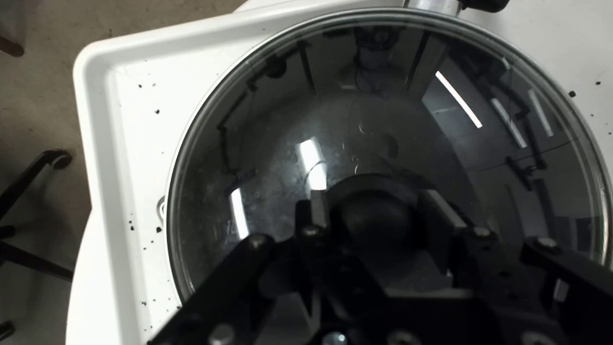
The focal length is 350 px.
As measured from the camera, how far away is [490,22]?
0.30m

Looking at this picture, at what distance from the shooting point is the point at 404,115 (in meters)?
0.22

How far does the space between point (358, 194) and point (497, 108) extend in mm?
111

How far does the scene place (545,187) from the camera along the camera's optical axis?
0.21 metres

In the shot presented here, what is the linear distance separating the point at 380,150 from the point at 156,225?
0.27 metres

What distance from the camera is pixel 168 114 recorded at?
0.37 m

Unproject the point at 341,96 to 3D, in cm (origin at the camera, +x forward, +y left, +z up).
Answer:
(22.5, -2.1, 5.0)

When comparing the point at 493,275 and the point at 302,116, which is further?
the point at 302,116

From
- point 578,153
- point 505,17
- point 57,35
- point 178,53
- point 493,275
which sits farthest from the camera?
point 57,35

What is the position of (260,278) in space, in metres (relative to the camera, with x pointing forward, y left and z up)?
(0.104, 0.014, -0.031)

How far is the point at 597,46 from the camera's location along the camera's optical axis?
0.936 feet

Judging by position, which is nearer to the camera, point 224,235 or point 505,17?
point 224,235

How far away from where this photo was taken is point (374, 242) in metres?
0.16

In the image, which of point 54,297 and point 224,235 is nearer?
point 224,235

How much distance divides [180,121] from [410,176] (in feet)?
0.83

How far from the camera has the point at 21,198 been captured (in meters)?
1.30

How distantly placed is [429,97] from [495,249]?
13.0 centimetres

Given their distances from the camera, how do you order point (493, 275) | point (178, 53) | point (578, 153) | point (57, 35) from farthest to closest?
point (57, 35) → point (178, 53) → point (578, 153) → point (493, 275)

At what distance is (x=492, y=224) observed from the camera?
0.21 metres

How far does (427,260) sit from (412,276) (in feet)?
0.03

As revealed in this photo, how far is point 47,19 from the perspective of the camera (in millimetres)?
1266

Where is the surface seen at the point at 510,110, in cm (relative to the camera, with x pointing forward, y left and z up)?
(21.1, -12.2, 3.8)

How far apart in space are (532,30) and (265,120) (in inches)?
9.47
